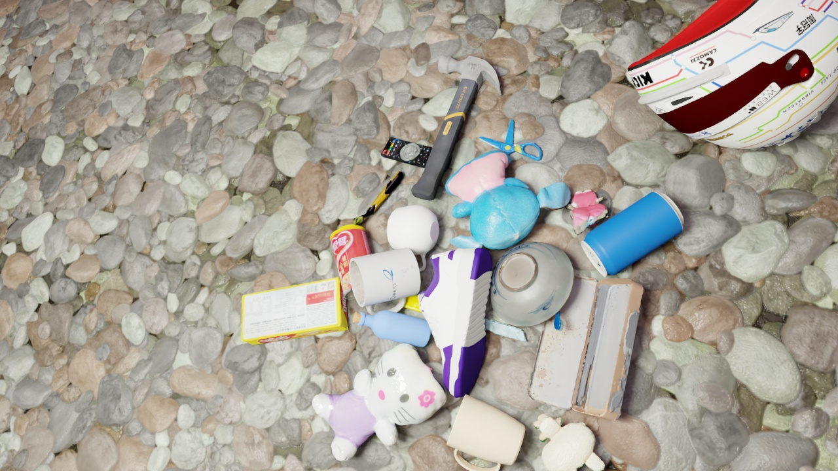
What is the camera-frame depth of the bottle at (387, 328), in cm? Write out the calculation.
Edges: (353, 317), (430, 335)
Physical span parallel to the image plane ~ 13.2 cm
Apparent span = sqrt((430 - 353)**2 + (335 - 317)**2) = 79 px
Focal length ~ 600 px
Distance from the camera = focal length * physical span / apparent span = 600 * 13.2 / 79 = 100.3 cm
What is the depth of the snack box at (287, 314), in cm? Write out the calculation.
Edges: (241, 322), (344, 304)
Physical span parallel to the image plane ~ 19.3 cm
Apparent span = sqrt((344 - 241)**2 + (322 - 304)**2) = 105 px
Distance from the camera = focal length * physical span / apparent span = 600 * 19.3 / 105 = 110.3 cm
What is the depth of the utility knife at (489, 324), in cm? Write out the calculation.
Edges: (405, 300), (525, 334)
Physical span parallel to the image plane ~ 21.4 cm
Apparent span = sqrt((525 - 405)**2 + (334 - 300)**2) = 125 px
Distance from the camera = focal length * physical span / apparent span = 600 * 21.4 / 125 = 102.7 cm
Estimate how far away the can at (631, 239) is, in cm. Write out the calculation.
Edges: (590, 261), (677, 205)
Physical span parallel to the image plane ~ 16.5 cm
Apparent span = sqrt((677 - 590)**2 + (261 - 205)**2) = 103 px
Distance from the camera = focal length * physical span / apparent span = 600 * 16.5 / 103 = 96.1 cm
